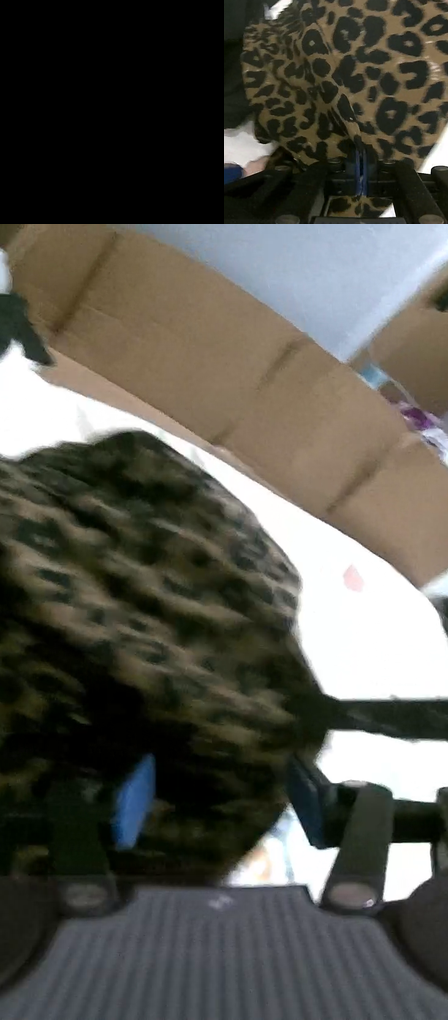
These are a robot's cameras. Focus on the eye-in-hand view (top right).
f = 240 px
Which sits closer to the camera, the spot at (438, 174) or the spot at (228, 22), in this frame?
the spot at (438, 174)
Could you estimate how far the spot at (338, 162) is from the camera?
4 inches
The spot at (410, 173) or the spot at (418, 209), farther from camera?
the spot at (410, 173)
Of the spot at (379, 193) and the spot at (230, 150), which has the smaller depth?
the spot at (379, 193)
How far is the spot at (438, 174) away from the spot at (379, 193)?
1 inch
